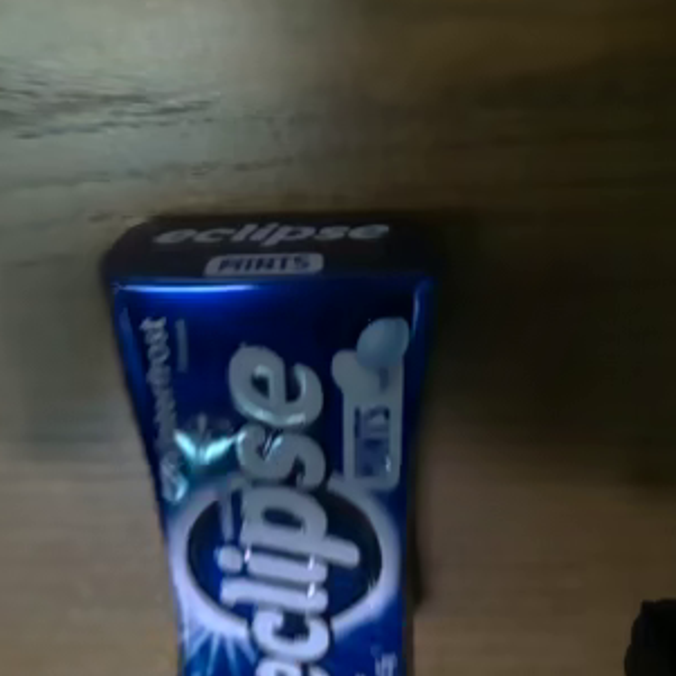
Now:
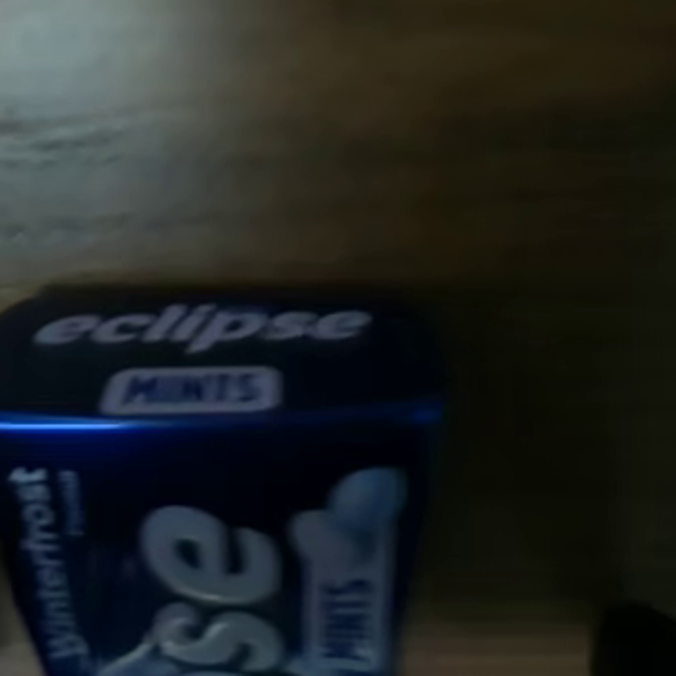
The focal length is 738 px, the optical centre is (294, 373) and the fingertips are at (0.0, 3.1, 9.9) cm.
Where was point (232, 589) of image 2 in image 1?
[289, 413]
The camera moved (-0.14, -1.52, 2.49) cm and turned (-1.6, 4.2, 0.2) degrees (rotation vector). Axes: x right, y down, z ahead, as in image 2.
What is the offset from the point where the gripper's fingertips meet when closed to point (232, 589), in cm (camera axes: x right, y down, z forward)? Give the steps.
Same point in image 1: (289, 413)
Lens distortion: small
With the camera's turn undone = (289, 413) rotated by (1.6, -4.2, -0.2) degrees = (235, 393)
Disparity in y = 393 - 589 = -196 px
Pixels from centre = 393 - 373 = 20 px
Depth = (focal length × move down - pixels from centre × move ahead) / disparity = (738 × (-1.52) - 20 × 2.49) / (-196) = (-1121.76 - 49.8) / (-196) = -1171.56 / (-196) = 6.0 cm
Right of the camera = (x - centre x) × depth / focal length = (232 - 294) × 6.0 / 738 = -0.5 cm
Down from the camera = (y - centre y) × depth / focal length = (589 - 373) × 6.0 / 738 = 1.8 cm
From the fingertips = (right, down, depth) - fingertips = (-0.5, 1.8, 6.0) - (0.0, 3.1, 9.9) = (-0.5, -1.3, -3.9) cm
Between the fingers? no
